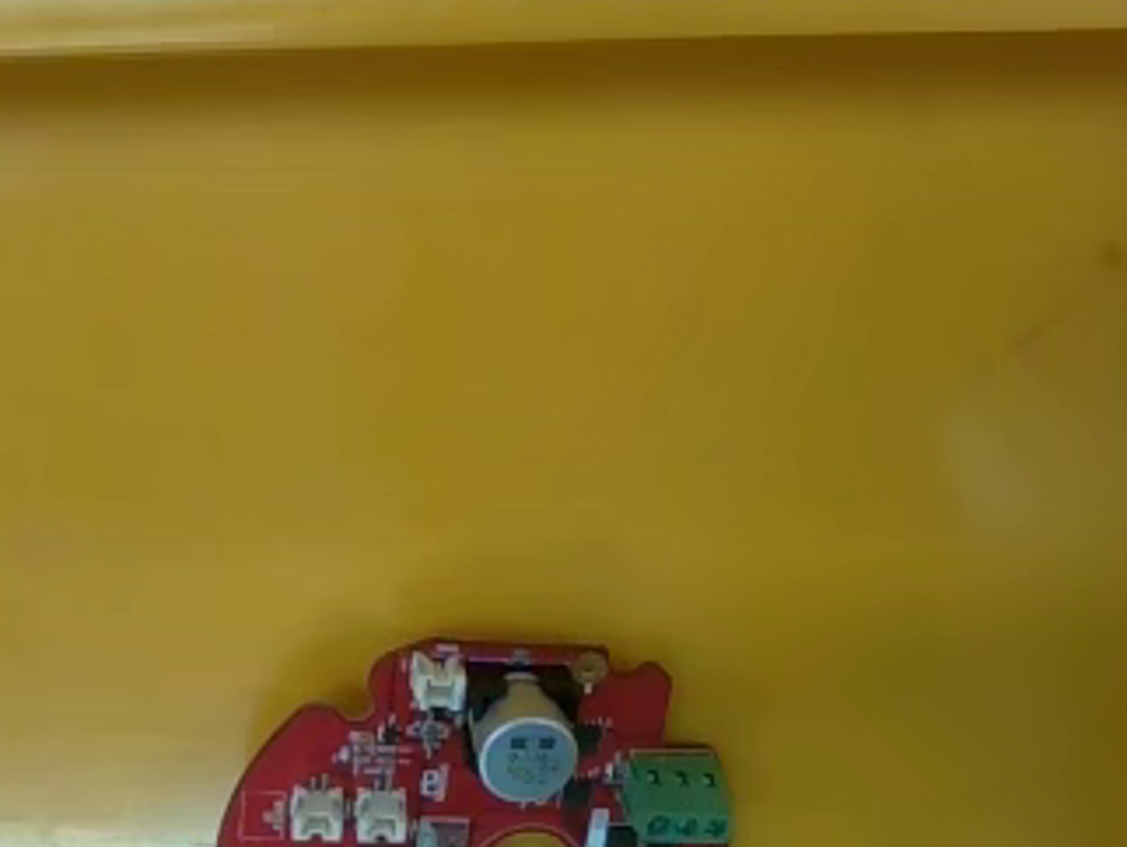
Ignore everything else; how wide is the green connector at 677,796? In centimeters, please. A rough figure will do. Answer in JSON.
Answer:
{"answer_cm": 2}
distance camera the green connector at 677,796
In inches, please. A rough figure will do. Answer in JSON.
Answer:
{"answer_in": 9}
